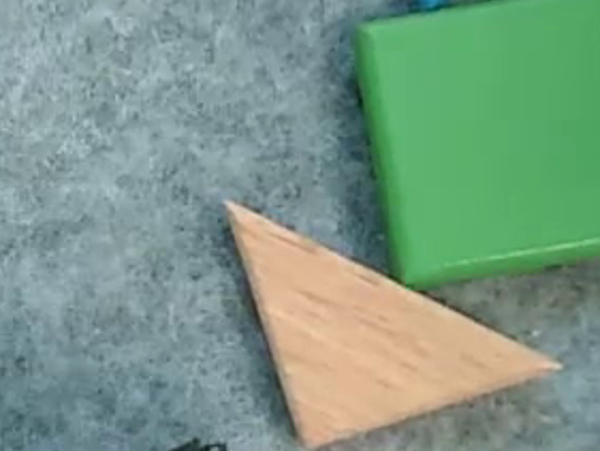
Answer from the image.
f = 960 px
(1) I'm checking: the plain wooden triangle near (374, 338) further than 17 centimeters from the camera? Yes or no?
Solution: no
(2) How far away does the spot at pixel (569, 304) sit from the point where this was shot (cm)? Roughly is fine. Digits only.
Solution: 14
(3) camera to the green square near (511, 133) distance pls
I need it in cm. Roughly is fine. Digits only.
Solution: 13
(4) depth of the spot at pixel (534, 242)
I need it in cm. Roughly is fine. Digits only.
Solution: 13
(5) In this picture, how far from the camera is the spot at pixel (86, 358) (cm)? Roughly is fine. Digits only.
Solution: 13
(6) Under 30 centimeters from the camera, the spot at pixel (364, 65)? Yes or no?
Solution: yes
(7) For this image, determine the depth of the spot at pixel (90, 1). I need it in cm. Roughly is fine. Digits only.
Solution: 14
